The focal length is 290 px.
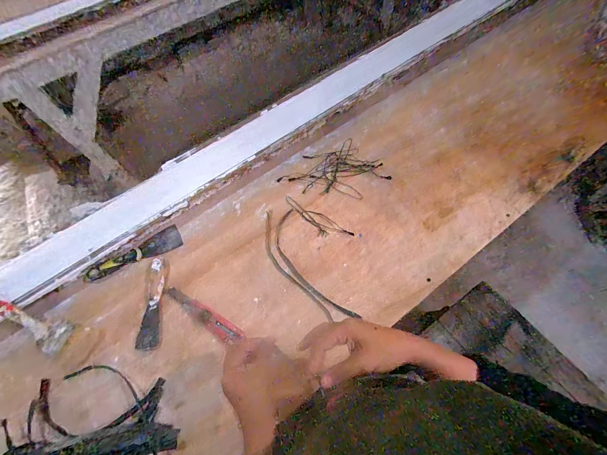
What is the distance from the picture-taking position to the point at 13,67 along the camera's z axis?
968 mm

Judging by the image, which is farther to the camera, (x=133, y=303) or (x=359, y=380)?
(x=133, y=303)

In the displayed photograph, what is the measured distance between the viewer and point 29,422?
1.555 ft

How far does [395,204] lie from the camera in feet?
2.071

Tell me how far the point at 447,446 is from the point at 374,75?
978 millimetres

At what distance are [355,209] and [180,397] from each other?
0.487 metres

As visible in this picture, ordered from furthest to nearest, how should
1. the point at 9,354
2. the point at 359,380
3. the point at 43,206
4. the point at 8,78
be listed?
1. the point at 43,206
2. the point at 8,78
3. the point at 9,354
4. the point at 359,380

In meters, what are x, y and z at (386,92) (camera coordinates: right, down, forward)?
(0.218, -0.352, 0.746)

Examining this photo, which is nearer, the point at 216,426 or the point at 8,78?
the point at 216,426

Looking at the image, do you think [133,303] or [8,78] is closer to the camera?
[133,303]

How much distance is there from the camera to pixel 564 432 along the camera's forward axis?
239mm

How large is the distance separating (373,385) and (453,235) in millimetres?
378

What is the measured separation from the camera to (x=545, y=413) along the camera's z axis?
251mm

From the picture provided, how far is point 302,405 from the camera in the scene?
1.143 feet

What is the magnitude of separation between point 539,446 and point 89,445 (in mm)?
593

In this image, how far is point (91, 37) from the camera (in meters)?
1.037

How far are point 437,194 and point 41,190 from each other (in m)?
2.103

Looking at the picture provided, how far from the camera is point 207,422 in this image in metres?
0.476

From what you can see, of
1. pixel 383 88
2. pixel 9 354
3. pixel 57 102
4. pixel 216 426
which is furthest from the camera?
pixel 57 102

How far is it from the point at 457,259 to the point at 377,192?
0.213 metres

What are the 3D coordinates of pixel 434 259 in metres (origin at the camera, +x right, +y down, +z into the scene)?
(0.260, 0.062, 0.563)

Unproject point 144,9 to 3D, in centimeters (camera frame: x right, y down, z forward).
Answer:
(-60.1, -82.5, 107.7)

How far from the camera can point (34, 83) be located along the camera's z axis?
3.358 feet
